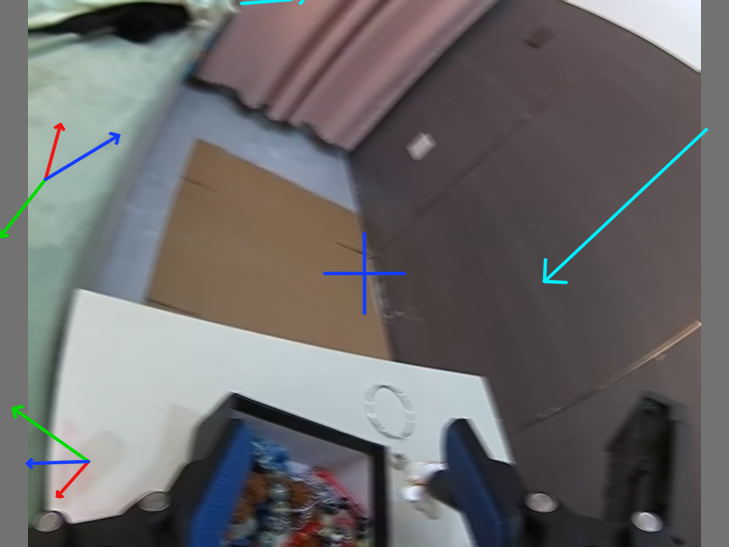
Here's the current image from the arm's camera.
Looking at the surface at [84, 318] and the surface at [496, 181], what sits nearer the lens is the surface at [84, 318].
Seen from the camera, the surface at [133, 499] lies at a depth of 147 mm.
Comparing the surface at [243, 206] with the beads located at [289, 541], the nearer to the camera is the beads located at [289, 541].
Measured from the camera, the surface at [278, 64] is 1294 mm away.
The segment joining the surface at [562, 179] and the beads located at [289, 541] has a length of 940 mm.
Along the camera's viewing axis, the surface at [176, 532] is 55 mm out.
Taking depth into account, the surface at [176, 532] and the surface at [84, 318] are 190 mm apart.
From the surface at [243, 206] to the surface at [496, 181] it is 721 mm.
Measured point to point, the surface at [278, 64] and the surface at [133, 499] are 1480 mm apart.
